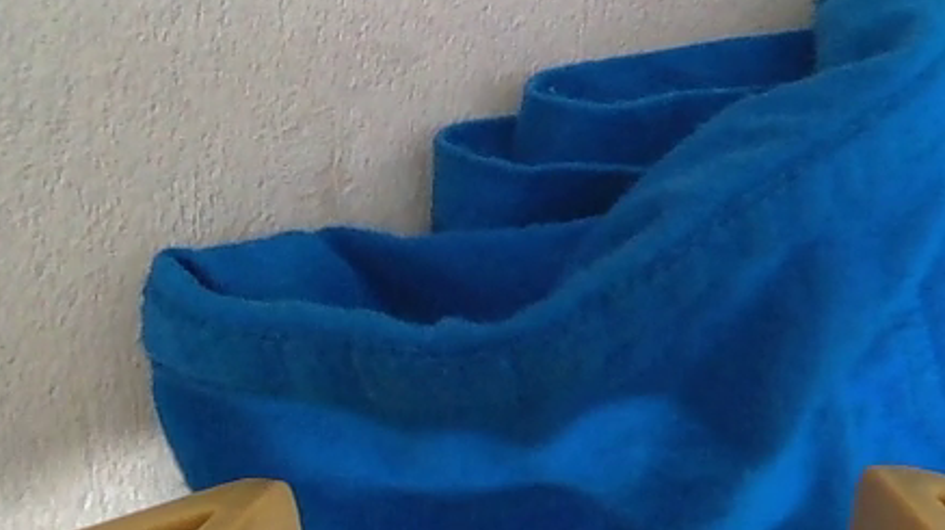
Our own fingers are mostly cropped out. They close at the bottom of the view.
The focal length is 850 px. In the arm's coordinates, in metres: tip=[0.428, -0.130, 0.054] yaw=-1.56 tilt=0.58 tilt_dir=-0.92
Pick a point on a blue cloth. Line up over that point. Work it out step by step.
Blue cloth: pixel (571, 422)
Where the gripper would land: (545, 487)
Offset right in the image ≈ 0.001 m
Offset up in the image ≈ 0.009 m
Image right, in the arm's axes = (cos(yaw), sin(yaw)) = (cos(-1.56), sin(-1.56)) = (0.011, -1.000)
Image up, in the arm's axes = (-sin(yaw), cos(yaw)) = (1.000, 0.011)
Move = offset right × image right + offset up × image up = 0.001 × (0.011, -1.000) + 0.009 × (1.000, 0.011) = (0.009, -0.001) m
Target = tip + move = (0.428, -0.130) + (0.009, -0.001) = (0.437, -0.131) m
Length of the move = √(0.009² + (-0.001)²) = 0.009 m
Lined up already (within 0.02 m)? 0.009 < 0.02, so yes
